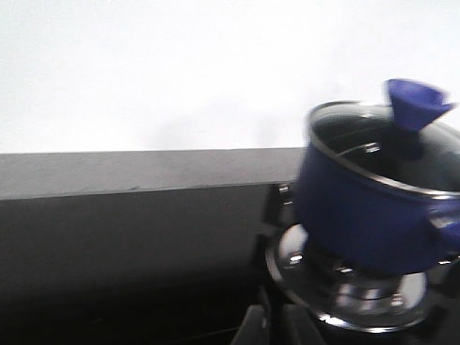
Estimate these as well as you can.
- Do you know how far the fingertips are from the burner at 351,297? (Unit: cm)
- 31.9 centimetres
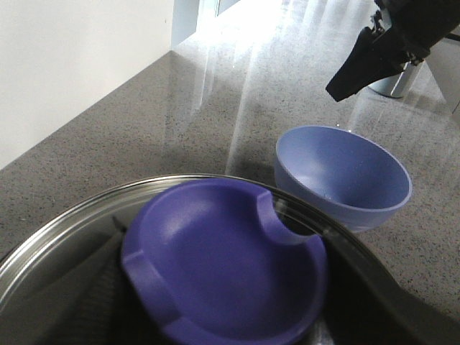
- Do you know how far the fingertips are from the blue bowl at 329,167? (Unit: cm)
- 35.5 centimetres
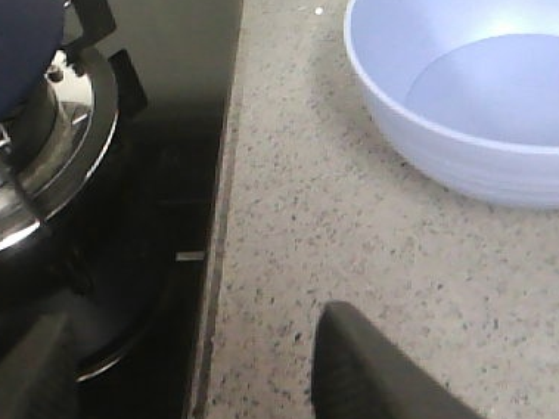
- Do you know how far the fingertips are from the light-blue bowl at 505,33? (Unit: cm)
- 29.9 centimetres
